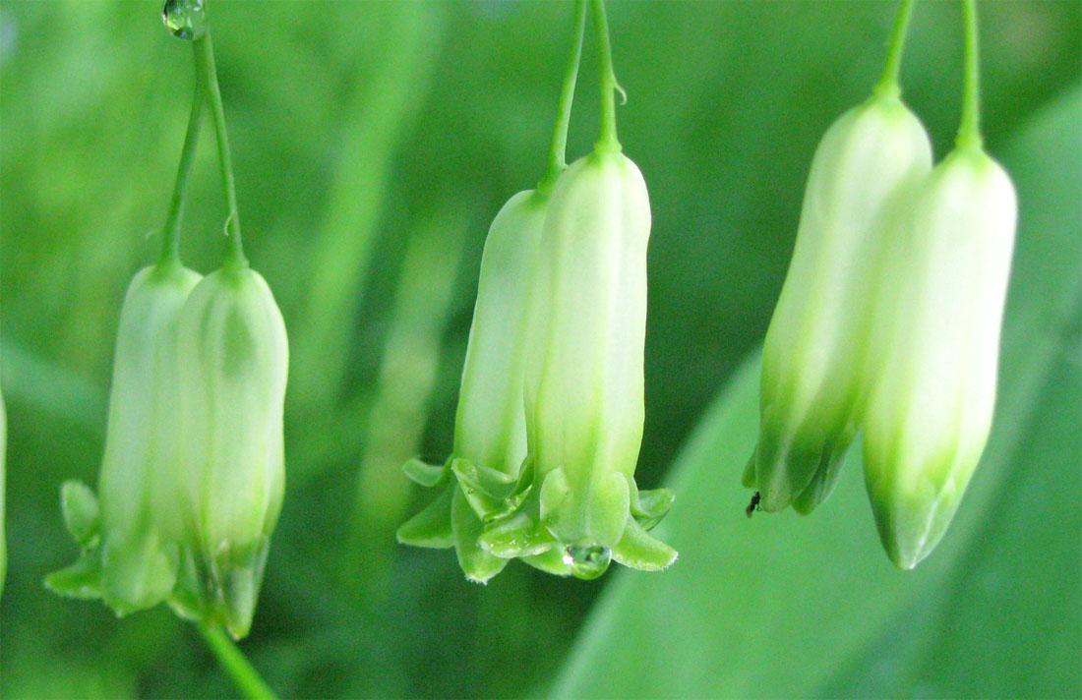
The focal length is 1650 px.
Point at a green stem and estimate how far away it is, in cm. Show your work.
Location: (222, 145)
Endpoints: (207, 30), (241, 266)
Apparent span = sqrt((241 - 207)**2 + (266 - 30)**2) = 238 px
Physical span ~ 1.1 cm
Distance = focal length * physical span / apparent span = 1650 * 1.1 / 238 = 7.6 cm
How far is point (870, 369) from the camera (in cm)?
7.0
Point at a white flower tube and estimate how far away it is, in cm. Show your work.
Location: (936, 352)
Endpoints: (900, 566), (972, 147)
Apparent span = sqrt((972 - 900)**2 + (566 - 147)**2) = 425 px
Physical span ~ 1.8 cm
Distance = focal length * physical span / apparent span = 1650 * 1.8 / 425 = 7.0 cm
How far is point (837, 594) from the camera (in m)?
0.101
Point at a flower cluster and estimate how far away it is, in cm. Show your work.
Location: (886, 326)
Endpoints: (889, 554), (896, 93)
Apparent span = sqrt((896 - 889)**2 + (554 - 93)**2) = 461 px
Physical span ~ 1.9 cm
Distance = focal length * physical span / apparent span = 1650 * 1.9 / 461 = 6.8 cm
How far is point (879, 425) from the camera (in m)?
0.069
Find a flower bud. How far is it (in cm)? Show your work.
Location: (587, 380)
Endpoints: (574, 572), (601, 150)
Apparent span = sqrt((601 - 574)**2 + (572 - 150)**2) = 423 px
Physical span ~ 1.8 cm
Distance = focal length * physical span / apparent span = 1650 * 1.8 / 423 = 7.0 cm
